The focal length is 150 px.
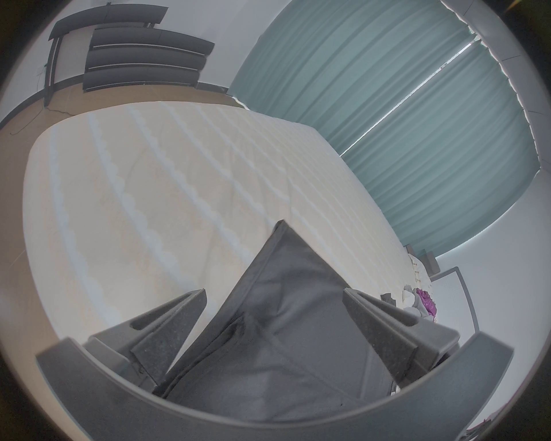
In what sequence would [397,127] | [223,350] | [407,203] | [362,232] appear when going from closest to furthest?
[223,350] < [362,232] < [397,127] < [407,203]

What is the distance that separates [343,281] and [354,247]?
160mm

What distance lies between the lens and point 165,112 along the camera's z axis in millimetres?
214

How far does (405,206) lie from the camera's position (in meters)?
1.27

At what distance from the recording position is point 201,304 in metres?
0.09

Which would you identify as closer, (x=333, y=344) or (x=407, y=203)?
(x=333, y=344)

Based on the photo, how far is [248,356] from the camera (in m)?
0.12

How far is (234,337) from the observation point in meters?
0.12

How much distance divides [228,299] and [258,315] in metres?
0.04

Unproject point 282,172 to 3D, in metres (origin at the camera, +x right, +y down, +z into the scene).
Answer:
(0.020, -0.121, 0.361)

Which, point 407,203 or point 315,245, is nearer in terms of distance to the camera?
point 315,245

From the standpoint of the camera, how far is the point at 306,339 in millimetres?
170

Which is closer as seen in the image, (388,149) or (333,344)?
(333,344)

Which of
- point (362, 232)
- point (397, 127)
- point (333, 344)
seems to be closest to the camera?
point (333, 344)

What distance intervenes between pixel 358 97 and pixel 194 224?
5.740 ft

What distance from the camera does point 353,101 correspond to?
1100 millimetres

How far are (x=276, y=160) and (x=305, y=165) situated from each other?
144 mm

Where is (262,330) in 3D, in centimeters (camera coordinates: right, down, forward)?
(-1.4, 12.4, 14.4)

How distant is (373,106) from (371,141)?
34.5 cm

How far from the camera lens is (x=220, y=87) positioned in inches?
60.53

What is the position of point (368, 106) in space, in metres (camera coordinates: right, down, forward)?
(0.896, -1.089, 1.052)

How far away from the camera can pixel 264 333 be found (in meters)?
0.14

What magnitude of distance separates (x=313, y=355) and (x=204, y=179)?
30.3 cm
